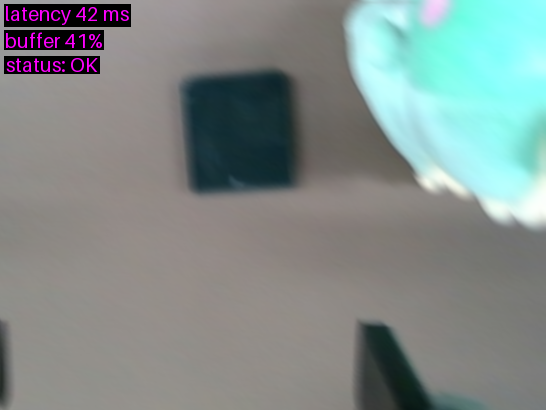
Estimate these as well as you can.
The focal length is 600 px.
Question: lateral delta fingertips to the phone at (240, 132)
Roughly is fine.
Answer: 0.02 meters to the right or so.

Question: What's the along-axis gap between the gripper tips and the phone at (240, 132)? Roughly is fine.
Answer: 0.26 meters forward.

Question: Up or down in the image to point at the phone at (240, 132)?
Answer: The gripper should go up.

